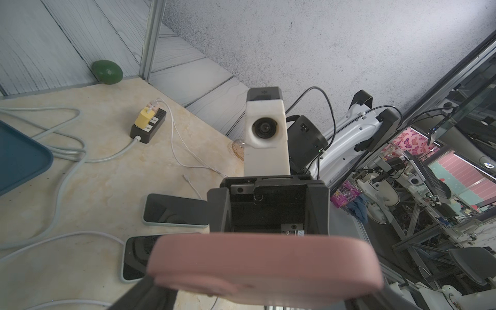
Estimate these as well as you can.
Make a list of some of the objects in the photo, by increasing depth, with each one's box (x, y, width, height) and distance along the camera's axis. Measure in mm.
black smartphone: [121, 234, 50, 48]; 313 mm
black smartphone: [142, 194, 67, 34]; 383 mm
yellow plug adapter: [134, 107, 21, 22]; 460 mm
black power strip: [130, 108, 36, 36]; 476 mm
green oval object: [92, 60, 31, 24]; 523 mm

